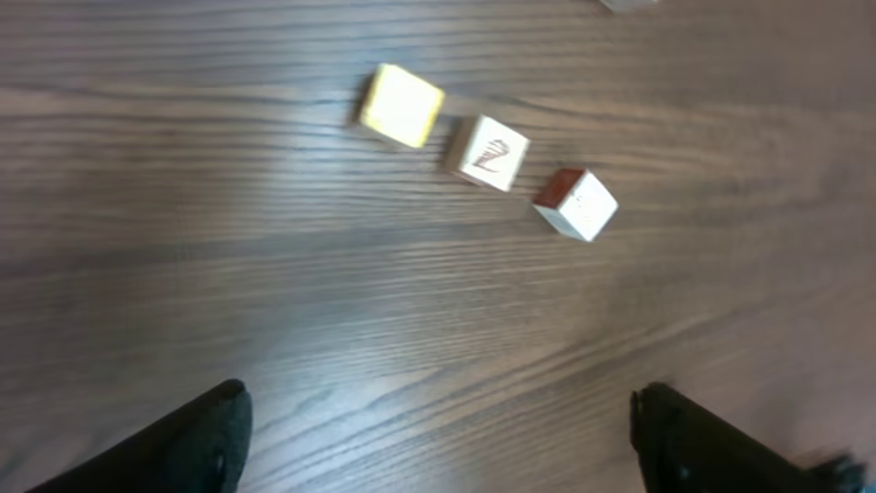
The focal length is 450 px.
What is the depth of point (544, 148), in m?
0.273
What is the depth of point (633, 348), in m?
0.339
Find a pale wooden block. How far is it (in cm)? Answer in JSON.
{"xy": [487, 151], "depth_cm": 22.7}
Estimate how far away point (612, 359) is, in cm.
33.3
